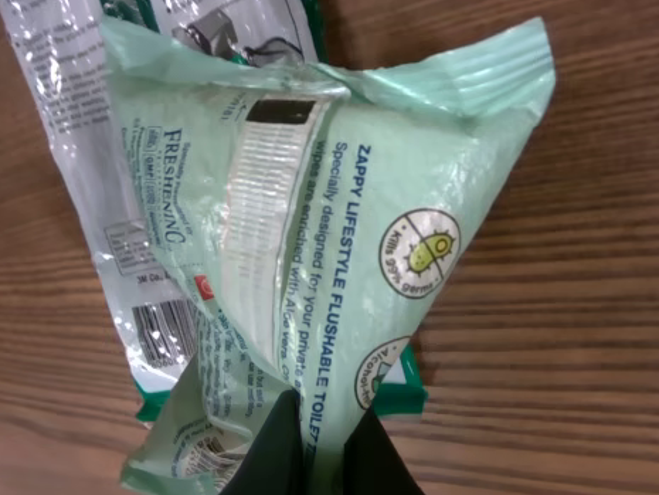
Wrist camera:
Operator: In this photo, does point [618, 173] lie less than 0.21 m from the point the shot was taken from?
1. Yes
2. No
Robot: 1
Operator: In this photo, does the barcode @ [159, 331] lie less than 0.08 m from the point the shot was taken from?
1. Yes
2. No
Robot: 2
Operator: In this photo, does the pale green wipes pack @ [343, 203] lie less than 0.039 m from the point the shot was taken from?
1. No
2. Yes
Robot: 1
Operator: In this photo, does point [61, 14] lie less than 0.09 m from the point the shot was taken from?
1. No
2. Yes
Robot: 1
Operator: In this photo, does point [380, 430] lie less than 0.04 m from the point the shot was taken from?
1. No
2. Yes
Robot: 1
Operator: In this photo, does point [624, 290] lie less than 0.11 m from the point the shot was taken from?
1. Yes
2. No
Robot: 2
